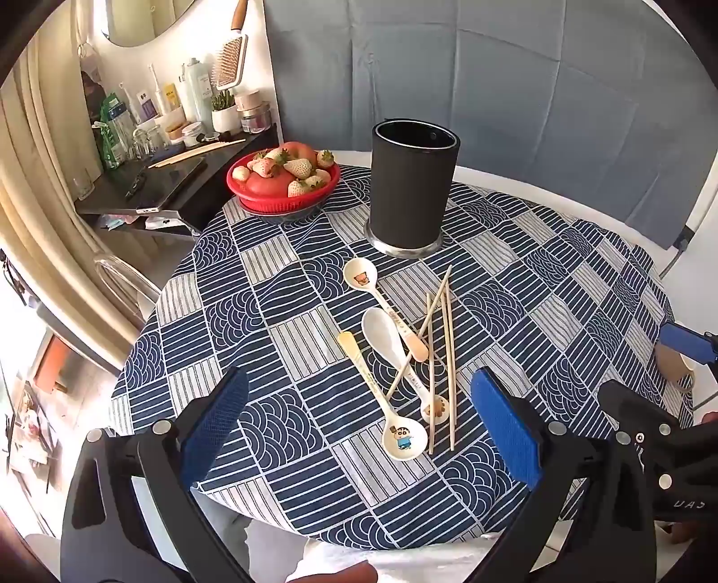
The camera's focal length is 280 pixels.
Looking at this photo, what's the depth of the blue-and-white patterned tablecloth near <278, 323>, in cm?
It's 31.3 cm away.

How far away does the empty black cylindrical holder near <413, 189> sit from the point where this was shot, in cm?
About 29.5 cm.

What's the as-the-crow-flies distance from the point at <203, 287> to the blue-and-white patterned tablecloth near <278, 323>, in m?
Estimated: 0.130 m.

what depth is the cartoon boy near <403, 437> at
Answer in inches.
It's about 9.3 in away.

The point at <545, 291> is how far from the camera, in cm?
Its depth is about 34.0 cm.

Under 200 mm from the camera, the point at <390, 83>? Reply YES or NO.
NO

